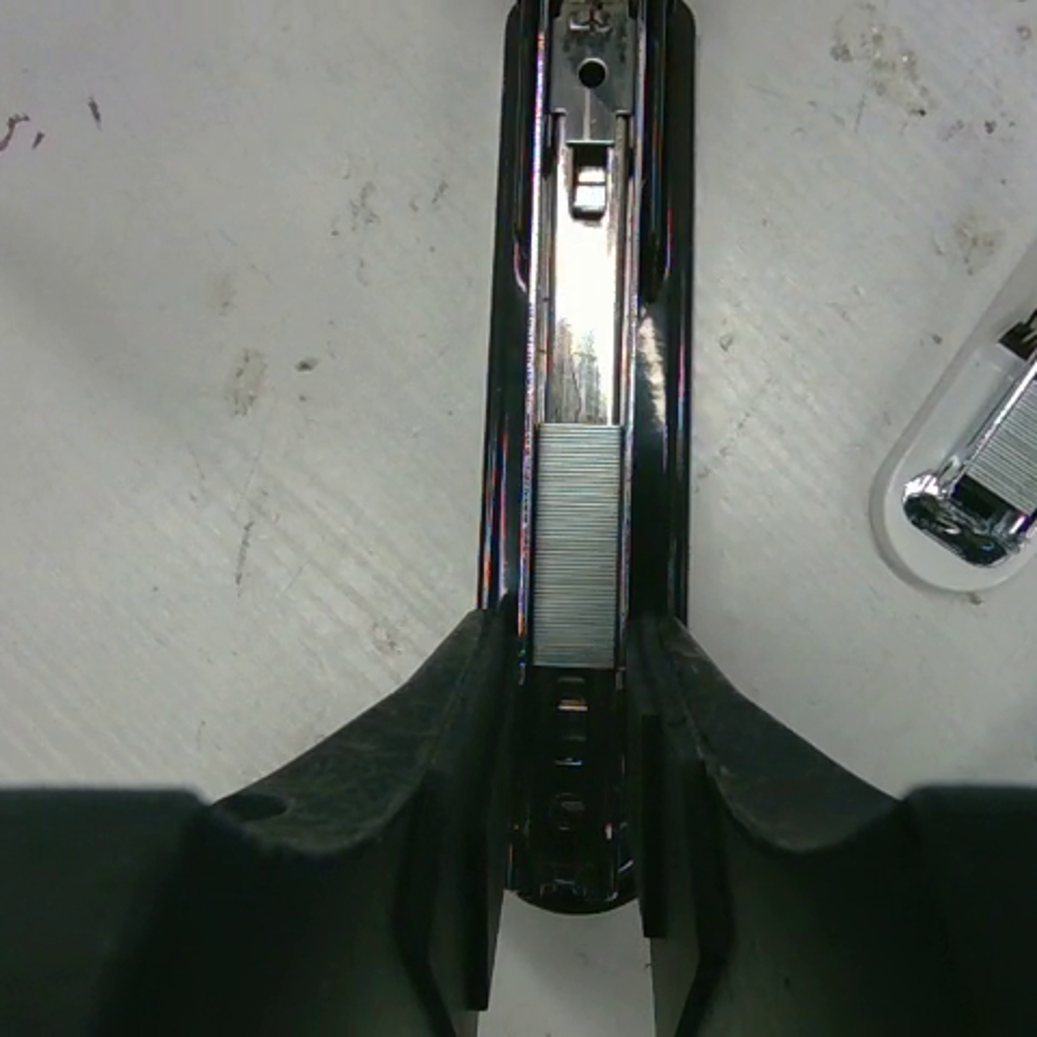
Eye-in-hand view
(1) need width of the silver staple strip at [580, 448]
Report lengths in cm.
Solution: 1.3
(2) Need depth of the silver staple strip at [580, 448] from the camera. Report lengths in cm.
Solution: 14.2
(3) Roughly how long would you say the silver staple strip at [580, 448] is? Report lengths in cm.
Solution: 3.6
